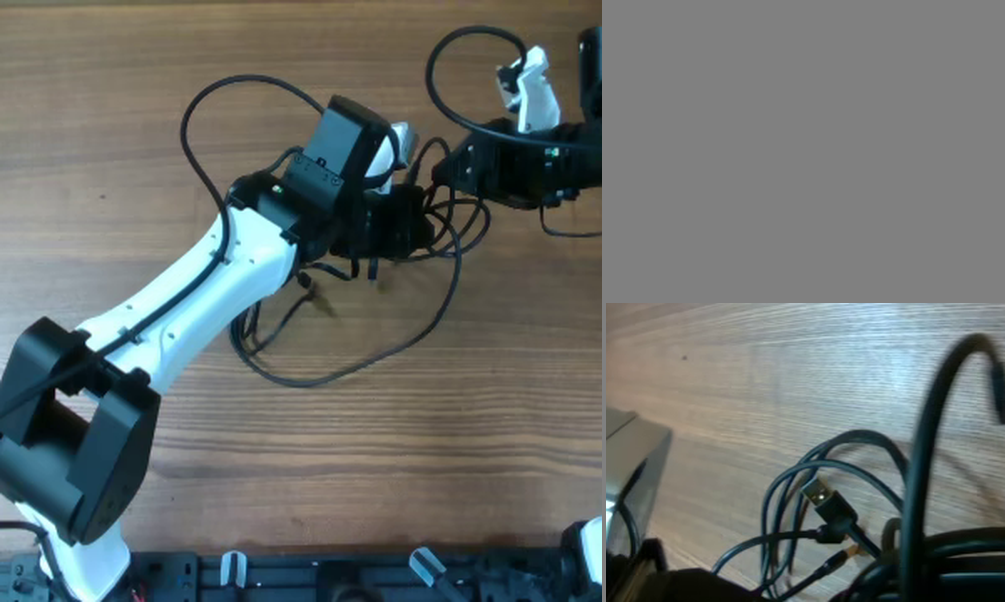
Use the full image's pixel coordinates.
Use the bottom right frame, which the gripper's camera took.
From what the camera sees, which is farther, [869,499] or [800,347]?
[800,347]

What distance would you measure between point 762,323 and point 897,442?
0.181m

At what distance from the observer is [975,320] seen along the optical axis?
0.849 feet

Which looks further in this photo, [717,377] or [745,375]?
[717,377]

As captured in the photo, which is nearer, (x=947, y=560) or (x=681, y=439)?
(x=947, y=560)

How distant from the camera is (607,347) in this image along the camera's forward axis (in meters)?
0.644

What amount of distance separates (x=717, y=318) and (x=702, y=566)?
0.870ft

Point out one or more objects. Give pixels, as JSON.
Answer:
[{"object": "cords", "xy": [916, 502]}]

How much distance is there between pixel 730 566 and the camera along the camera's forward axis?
1.472ft

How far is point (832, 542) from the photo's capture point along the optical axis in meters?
0.339

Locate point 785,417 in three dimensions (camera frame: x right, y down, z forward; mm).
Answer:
(-16, -30, 383)

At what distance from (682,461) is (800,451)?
193 millimetres

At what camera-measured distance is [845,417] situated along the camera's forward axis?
0.334 m

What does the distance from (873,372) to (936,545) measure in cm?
22.7

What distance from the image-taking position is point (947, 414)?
273 millimetres

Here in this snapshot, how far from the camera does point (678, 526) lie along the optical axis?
52.1cm

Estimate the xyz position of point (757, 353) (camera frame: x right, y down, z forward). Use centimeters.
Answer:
(-4.3, -9.1, 40.8)

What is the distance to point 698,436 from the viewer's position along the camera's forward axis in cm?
48.3
